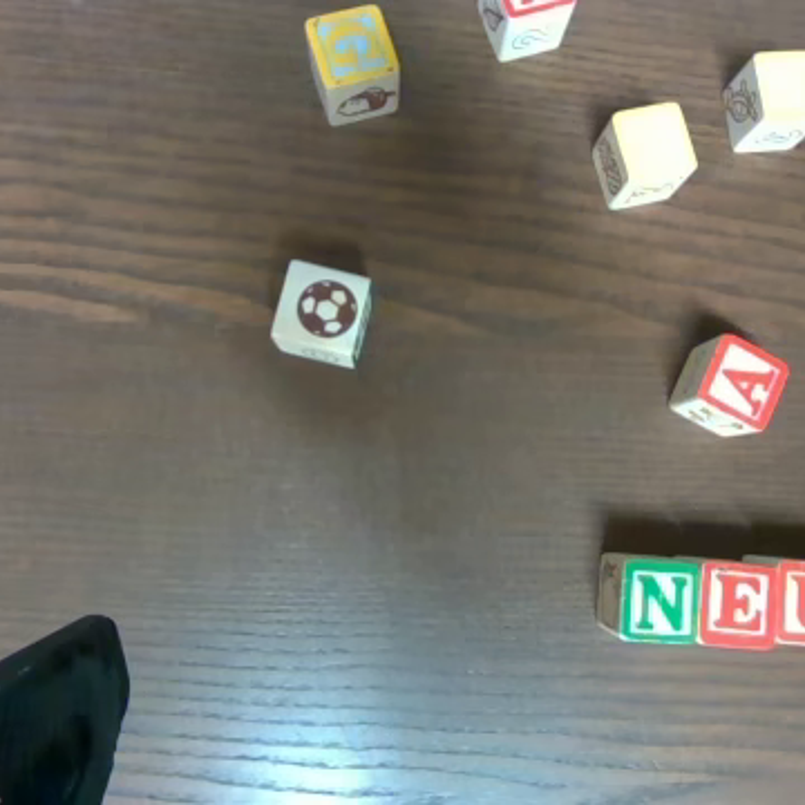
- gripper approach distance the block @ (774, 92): 25.4 centimeters
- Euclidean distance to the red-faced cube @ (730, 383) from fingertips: 21.2 centimeters
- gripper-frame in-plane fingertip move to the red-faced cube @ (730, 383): 10.0 centimeters to the right / 4.3 centimeters down
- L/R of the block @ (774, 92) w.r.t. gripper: Right
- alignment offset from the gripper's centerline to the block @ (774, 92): 12.6 centimeters to the right / 5.6 centimeters up
